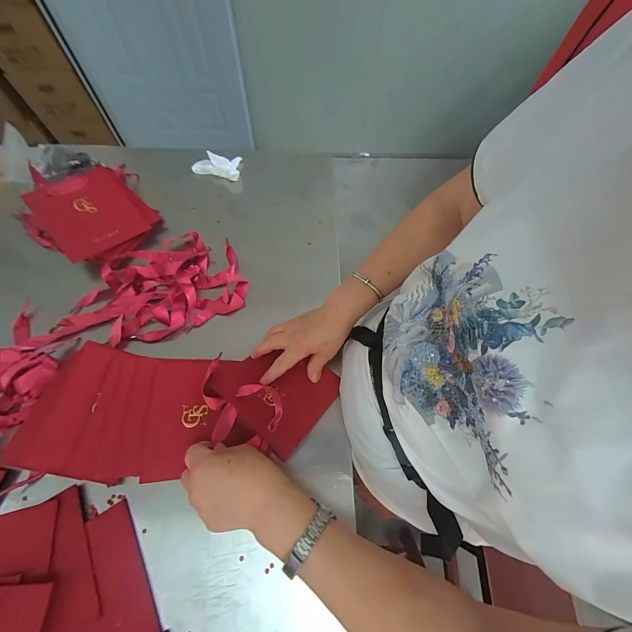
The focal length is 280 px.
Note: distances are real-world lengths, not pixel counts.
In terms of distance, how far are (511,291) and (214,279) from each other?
440 millimetres

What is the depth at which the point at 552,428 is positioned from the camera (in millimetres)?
148

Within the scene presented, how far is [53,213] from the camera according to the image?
0.476m

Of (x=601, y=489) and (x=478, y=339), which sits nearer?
(x=601, y=489)

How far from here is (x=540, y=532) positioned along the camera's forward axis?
0.151m

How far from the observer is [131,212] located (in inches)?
21.05

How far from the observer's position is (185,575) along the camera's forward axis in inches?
12.25

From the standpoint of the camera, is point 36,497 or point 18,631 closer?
point 18,631

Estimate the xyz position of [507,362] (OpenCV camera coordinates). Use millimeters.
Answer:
(118, 29, 172)

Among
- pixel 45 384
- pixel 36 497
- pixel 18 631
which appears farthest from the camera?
pixel 45 384

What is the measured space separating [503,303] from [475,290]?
0.067ft

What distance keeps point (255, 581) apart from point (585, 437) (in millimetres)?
357

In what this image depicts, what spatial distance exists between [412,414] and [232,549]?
272 millimetres

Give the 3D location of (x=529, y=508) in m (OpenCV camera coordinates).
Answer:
(0.117, 0.105, 0.152)

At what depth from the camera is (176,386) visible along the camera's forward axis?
0.370 metres

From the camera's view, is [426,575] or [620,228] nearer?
[620,228]

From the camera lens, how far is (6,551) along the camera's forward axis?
1.000 ft

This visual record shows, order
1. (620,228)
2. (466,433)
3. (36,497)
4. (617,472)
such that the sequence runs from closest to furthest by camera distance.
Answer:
(617,472), (620,228), (466,433), (36,497)

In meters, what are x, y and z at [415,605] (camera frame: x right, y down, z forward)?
(0.068, 0.200, 0.192)

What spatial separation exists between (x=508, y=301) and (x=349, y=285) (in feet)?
0.700

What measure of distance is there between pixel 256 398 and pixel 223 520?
143mm

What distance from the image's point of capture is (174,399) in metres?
0.363

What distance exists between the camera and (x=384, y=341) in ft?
1.015
